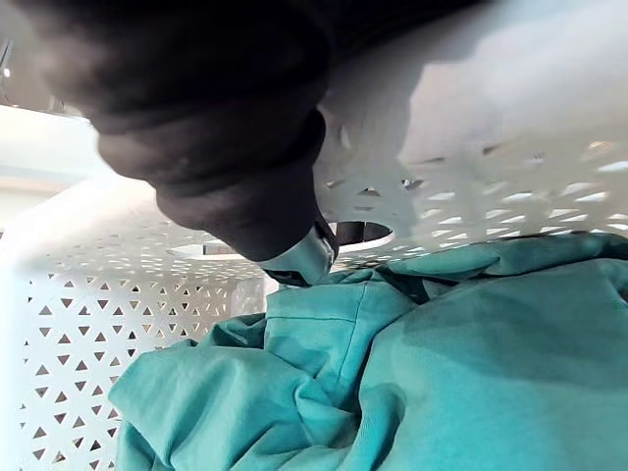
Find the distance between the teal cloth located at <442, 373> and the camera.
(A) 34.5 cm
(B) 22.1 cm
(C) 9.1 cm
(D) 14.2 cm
C
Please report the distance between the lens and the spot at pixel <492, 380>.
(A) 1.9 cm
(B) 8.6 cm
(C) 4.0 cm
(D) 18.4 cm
B
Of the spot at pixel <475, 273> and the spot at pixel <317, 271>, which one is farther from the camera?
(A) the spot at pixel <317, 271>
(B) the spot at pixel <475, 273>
B
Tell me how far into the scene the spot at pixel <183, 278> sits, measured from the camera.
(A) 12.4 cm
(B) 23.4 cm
B
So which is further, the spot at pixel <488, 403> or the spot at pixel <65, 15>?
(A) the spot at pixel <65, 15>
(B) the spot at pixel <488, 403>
B
